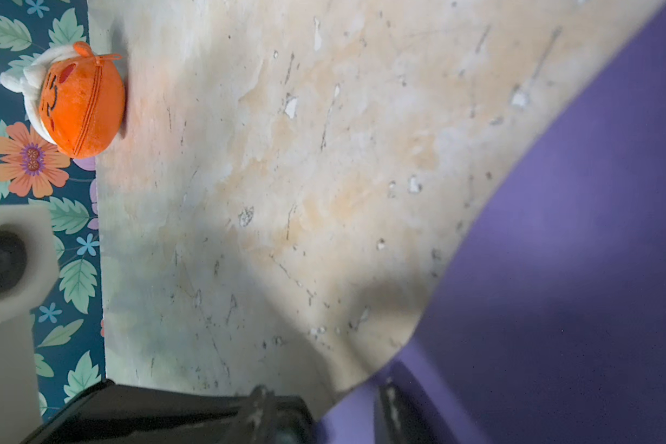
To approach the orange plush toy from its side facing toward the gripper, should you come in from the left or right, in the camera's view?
right
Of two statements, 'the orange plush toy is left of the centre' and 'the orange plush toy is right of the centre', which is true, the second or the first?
the first
